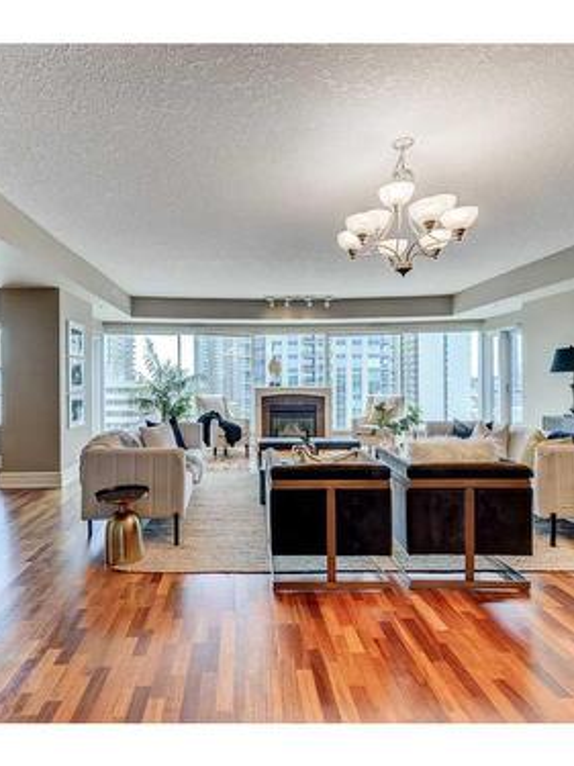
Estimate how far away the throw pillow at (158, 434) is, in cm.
532.0
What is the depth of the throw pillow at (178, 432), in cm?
659.0
